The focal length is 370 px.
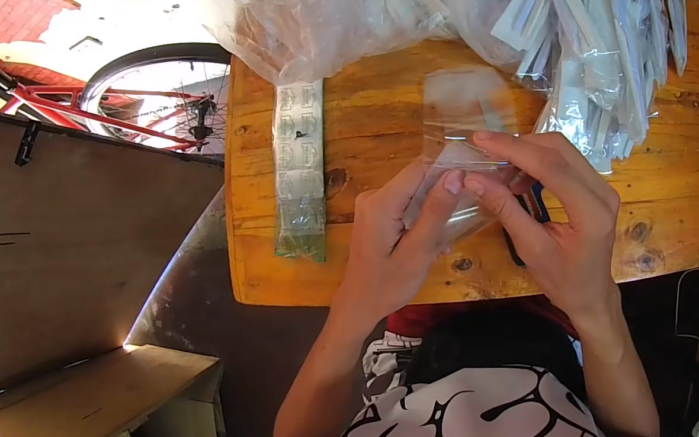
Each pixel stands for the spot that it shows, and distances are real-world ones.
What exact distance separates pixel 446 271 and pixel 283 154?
20.4 cm

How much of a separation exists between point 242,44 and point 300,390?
35.5 cm

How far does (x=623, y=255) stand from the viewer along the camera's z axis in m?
0.30

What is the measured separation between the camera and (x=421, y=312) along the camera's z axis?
471mm

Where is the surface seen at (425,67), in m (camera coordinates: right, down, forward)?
(0.075, -0.157, 0.351)

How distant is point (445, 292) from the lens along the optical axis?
35.2 centimetres

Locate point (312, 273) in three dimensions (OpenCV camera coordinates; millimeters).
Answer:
(-40, 57, 380)

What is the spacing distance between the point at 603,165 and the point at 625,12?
0.16 m

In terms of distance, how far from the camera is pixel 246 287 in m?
0.40

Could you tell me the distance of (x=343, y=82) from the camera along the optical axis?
0.37 meters

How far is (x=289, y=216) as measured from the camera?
14.55 inches

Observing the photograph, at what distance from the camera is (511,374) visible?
32.7 centimetres

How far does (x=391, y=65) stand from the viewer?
1.174ft

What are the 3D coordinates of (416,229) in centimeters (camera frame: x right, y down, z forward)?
(4.5, 0.8, 24.3)

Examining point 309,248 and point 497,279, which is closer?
point 497,279

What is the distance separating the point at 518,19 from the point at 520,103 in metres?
0.09

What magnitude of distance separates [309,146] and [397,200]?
6.13 inches

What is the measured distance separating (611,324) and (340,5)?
35.7cm

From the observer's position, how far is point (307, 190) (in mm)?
369

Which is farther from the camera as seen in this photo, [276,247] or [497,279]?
[276,247]
